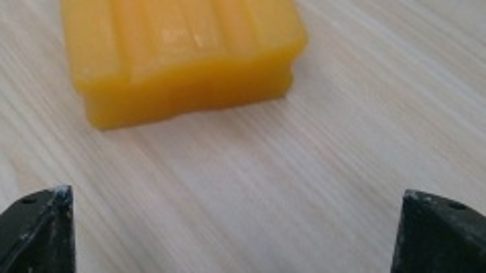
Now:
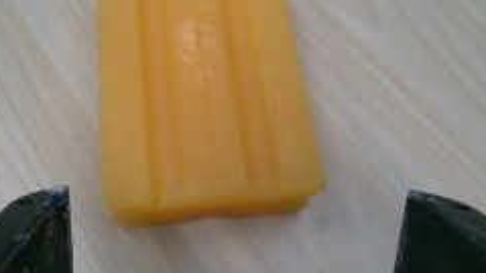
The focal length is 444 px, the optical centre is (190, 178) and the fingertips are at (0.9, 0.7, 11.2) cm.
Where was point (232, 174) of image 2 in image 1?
[206, 35]
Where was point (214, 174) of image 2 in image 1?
[186, 37]
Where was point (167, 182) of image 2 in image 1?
[137, 53]
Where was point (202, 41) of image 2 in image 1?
out of view
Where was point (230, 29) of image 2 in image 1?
out of view
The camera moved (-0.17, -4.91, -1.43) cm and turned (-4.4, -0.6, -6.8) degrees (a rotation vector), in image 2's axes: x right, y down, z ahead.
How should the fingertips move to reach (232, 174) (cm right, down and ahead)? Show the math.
Match in image 1: (206, 35)
Lens distortion: small
With the camera's turn undone = (206, 35) rotated by (4.4, 0.6, 6.8) degrees = (231, 0)
Parallax in y = 0 - 174 = -174 px
Pixels from centre = 0 - 178 = -178 px
Depth = (focal length * move down - pixels from centre * move ahead) / parallax = (444 * (-4.91) - (-178) * (-1.43)) / (-174) = (-2180.04 - 254.54) / (-174) = -2434.58 / (-174) = 14.0 cm
Right of the camera = (x - centre x) * depth / focal length = (232 - 190) * 14.0 / 444 = 1.3 cm
Down from the camera = (y - centre y) * depth / focal length = (174 - 178) * 14.0 / 444 = -0.1 cm
Offset = (right, down, depth) - fingertips = (1.3, -0.1, 14.0) - (0.9, 0.7, 11.2) = (0.4, -0.8, 2.8) cm
If I closed now, would that point be between the fingertips? no
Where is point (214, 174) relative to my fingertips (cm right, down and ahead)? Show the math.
Match in image 1: (186, 37)
Lens distortion: small
With the camera's turn undone = (186, 37) rotated by (4.4, 0.6, 6.8) degrees = (210, -1)
Parallax in y = -1 - 174 = -175 px
Pixels from centre = -1 - 178 = -179 px
Depth = (focal length * move down - pixels from centre * move ahead) / parallax = (444 * (-4.91) - (-179) * (-1.43)) / (-175) = (-2180.04 - 255.97) / (-175) = -2436.01 / (-175) = 13.9 cm
Right of the camera = (x - centre x) * depth / focal length = (214 - 190) * 13.9 / 444 = 0.8 cm
Down from the camera = (y - centre y) * depth / focal length = (174 - 178) * 13.9 / 444 = -0.1 cm
Offset = (right, down, depth) - fingertips = (0.8, -0.1, 13.9) - (0.9, 0.7, 11.2) = (-0.1, -0.8, 2.7) cm
If I closed now, would that point be between the fingertips? no
